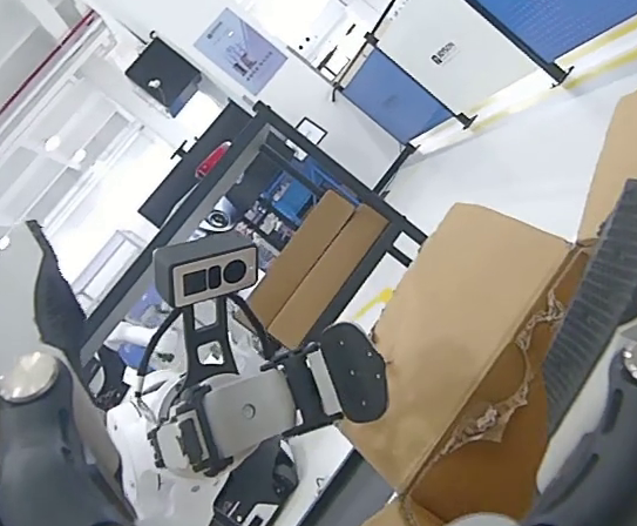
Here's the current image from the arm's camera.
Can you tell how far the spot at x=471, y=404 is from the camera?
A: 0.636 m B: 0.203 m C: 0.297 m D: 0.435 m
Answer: D
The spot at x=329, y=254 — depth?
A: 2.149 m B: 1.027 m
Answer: B
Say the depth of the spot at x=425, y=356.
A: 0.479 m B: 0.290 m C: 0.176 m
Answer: A
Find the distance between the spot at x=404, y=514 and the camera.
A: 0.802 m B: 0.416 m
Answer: B
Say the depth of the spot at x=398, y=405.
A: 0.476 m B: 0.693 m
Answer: A
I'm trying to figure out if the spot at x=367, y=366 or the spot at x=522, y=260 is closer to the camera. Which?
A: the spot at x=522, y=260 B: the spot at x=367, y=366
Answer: B
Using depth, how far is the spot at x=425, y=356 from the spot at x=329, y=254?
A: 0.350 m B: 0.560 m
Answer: B
